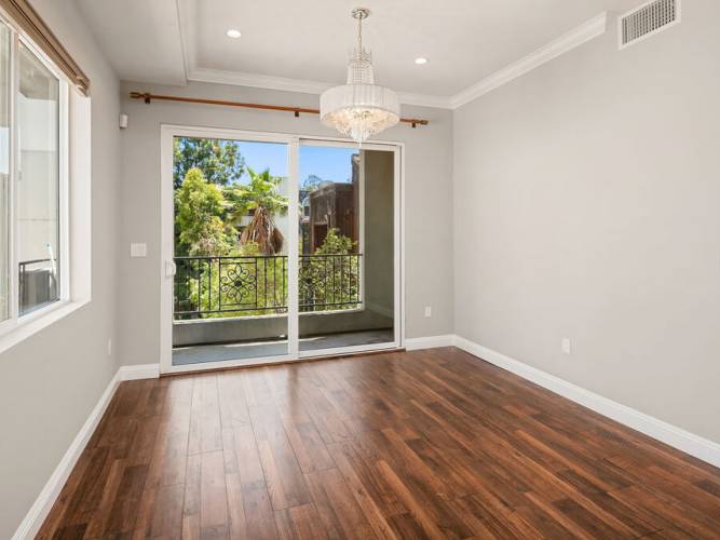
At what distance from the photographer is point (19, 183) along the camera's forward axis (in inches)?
84.2

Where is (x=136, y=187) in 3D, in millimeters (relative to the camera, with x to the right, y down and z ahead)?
(-1961, -725, 4050)

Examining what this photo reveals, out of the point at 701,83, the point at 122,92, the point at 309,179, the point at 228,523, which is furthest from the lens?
the point at 309,179

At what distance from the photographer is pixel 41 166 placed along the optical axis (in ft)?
8.13

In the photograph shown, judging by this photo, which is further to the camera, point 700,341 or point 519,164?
point 519,164

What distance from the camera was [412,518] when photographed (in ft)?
6.62

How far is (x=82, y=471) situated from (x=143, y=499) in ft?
1.66

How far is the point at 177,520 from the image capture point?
2.01 meters

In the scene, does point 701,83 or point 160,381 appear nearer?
point 701,83

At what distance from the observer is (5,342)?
5.78 ft

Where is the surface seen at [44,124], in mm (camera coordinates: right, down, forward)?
(-1723, -794, 2524)

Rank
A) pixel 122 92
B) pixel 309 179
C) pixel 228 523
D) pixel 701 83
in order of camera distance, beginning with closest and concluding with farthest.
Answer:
pixel 228 523
pixel 701 83
pixel 122 92
pixel 309 179

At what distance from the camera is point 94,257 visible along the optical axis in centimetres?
307

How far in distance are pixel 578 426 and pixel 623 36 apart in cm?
259

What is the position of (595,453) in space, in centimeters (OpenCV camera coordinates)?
(135, 105, 263)

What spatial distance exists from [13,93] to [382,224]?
3.57 metres

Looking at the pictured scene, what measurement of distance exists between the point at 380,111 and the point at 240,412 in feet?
7.49

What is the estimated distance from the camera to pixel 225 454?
2638 millimetres

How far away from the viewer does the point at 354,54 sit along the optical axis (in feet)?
9.78

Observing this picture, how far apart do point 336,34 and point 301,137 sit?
1.27 meters

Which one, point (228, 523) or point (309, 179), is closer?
point (228, 523)

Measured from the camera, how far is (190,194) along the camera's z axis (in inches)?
169

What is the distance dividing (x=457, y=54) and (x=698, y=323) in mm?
2666
